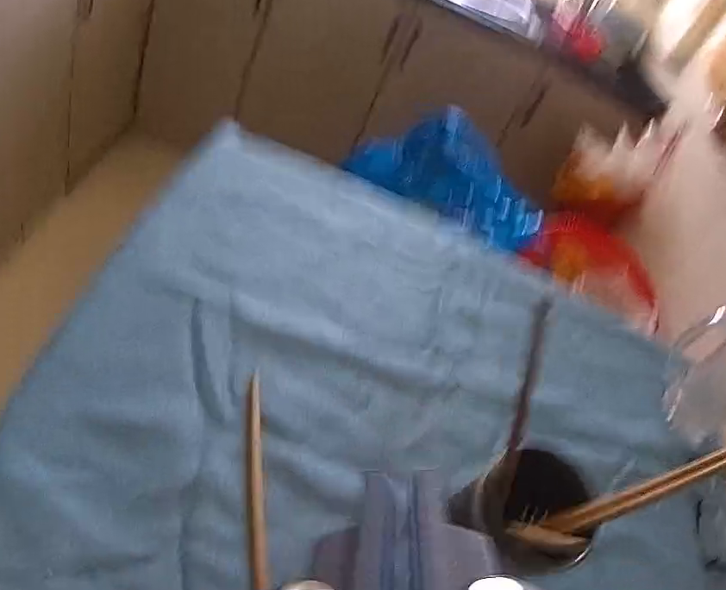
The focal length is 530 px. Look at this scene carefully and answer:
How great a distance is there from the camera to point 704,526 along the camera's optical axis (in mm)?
433

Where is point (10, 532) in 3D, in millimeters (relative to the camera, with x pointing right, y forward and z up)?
(-216, 243, -134)

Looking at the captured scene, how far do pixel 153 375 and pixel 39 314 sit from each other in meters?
0.988

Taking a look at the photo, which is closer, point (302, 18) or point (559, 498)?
point (559, 498)

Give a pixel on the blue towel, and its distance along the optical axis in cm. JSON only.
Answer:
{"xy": [200, 379], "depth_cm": 36.6}

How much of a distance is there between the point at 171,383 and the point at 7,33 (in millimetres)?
905

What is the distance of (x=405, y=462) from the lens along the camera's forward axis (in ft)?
1.251

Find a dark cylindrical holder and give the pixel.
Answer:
(532,509)

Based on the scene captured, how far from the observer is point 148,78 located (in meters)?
1.471

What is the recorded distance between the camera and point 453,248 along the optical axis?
577 millimetres

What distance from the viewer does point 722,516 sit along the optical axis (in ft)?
1.503

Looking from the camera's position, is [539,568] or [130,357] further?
[130,357]

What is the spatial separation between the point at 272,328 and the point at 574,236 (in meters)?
0.738

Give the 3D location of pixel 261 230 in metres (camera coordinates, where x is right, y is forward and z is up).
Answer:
(-0.094, 0.488, 0.061)

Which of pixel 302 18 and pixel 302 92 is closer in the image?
pixel 302 18

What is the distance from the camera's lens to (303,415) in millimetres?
378

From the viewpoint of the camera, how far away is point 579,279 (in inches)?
37.82

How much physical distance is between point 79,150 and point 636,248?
4.885 ft

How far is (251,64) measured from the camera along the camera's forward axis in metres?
1.390
